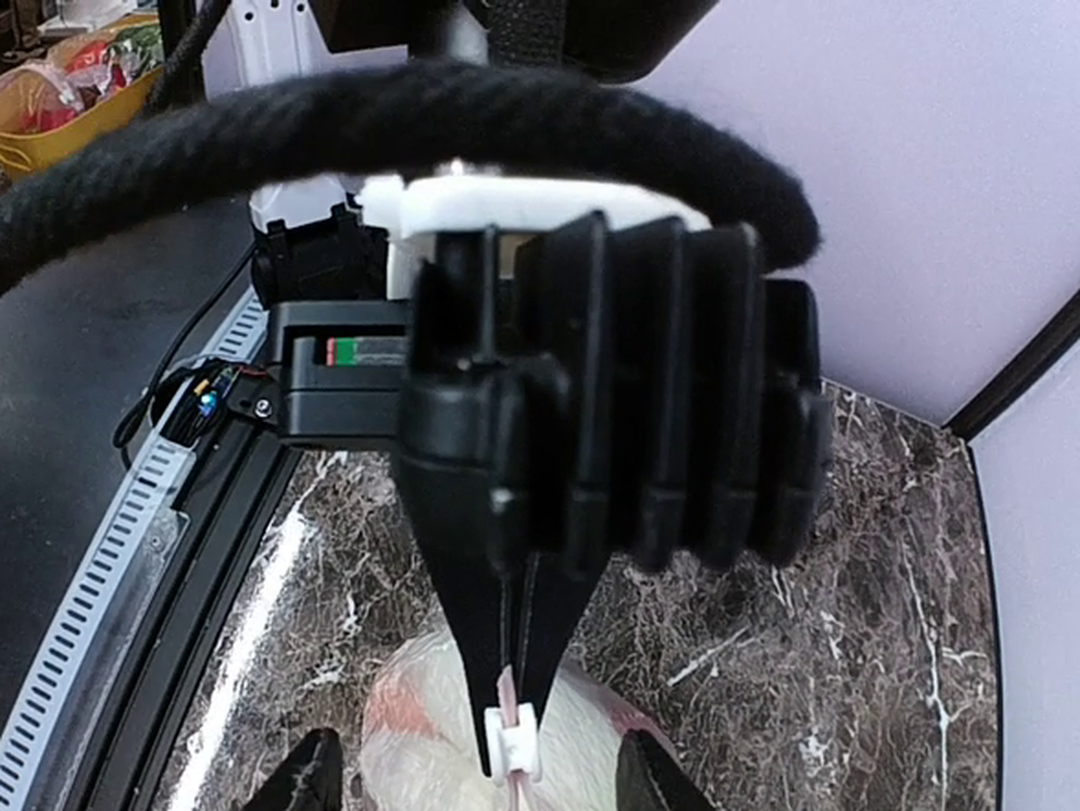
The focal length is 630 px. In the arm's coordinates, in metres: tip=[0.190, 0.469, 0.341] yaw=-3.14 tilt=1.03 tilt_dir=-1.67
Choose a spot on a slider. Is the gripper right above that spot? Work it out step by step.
Slider: at (514, 740)
Where the gripper would land: (402, 793)
Offset right in the image ≈ 0.011 m
Offset up in the image ≈ 0.006 m
Image right, in the arm's axes = (cos(yaw), sin(yaw)) = (cos(-3.14), sin(-3.14)) = (-1.000, -0.002)
Image up, in the arm's axes = (-sin(yaw), cos(yaw)) = (0.002, -1.000)
Move = offset right · image right + offset up · image up = 0.011 · (-1.000, -0.002) + 0.006 · (0.002, -1.000) = (-0.011, -0.006) m
Goal = tip + move = (0.190, 0.469) + (-0.011, -0.006) = (0.179, 0.463) m
Distance to move = √((-0.011)² + (-0.006)²) = 0.013 m
Lined up (within 0.02 m)? 0.013 < 0.02, so yes
